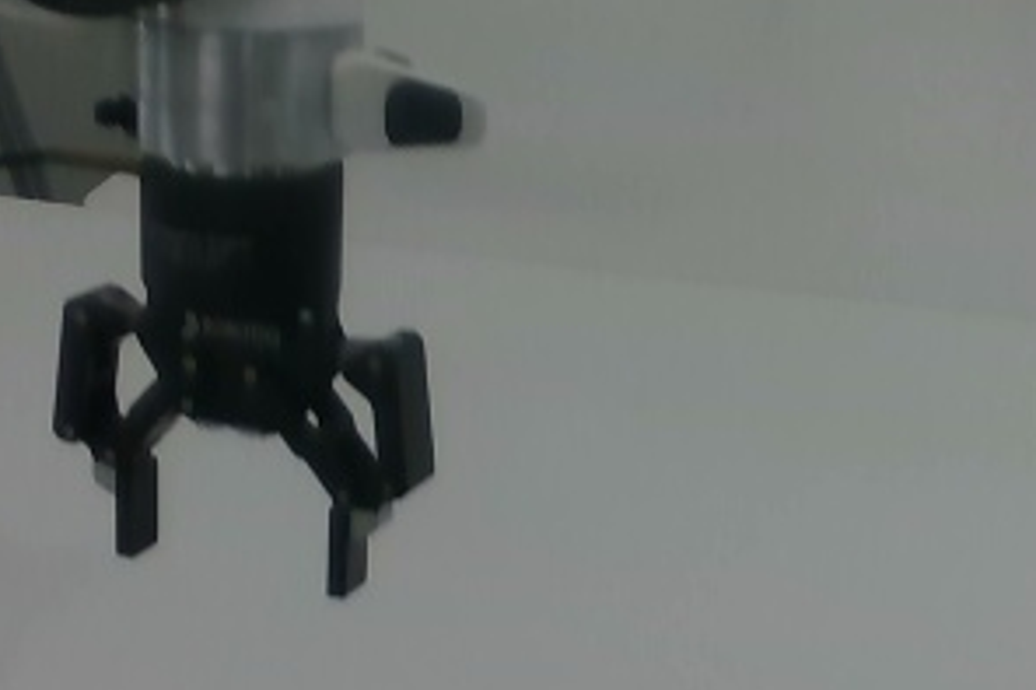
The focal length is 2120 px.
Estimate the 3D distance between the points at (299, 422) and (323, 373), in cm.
2.0
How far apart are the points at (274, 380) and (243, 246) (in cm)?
5.6
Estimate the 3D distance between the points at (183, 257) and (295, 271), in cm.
4.0
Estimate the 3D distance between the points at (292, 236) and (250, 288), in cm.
2.4
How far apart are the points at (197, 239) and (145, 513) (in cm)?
13.8
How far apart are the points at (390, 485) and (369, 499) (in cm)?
1.6
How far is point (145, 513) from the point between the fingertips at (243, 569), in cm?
4.6
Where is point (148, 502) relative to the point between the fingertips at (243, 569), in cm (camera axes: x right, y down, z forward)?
-3.9, -2.6, 1.0
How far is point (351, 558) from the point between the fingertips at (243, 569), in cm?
5.3
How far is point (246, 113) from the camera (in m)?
0.738
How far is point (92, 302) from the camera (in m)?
0.815
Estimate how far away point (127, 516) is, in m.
0.834
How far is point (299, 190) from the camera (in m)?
0.762
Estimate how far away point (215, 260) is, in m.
0.760
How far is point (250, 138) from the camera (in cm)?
74.1
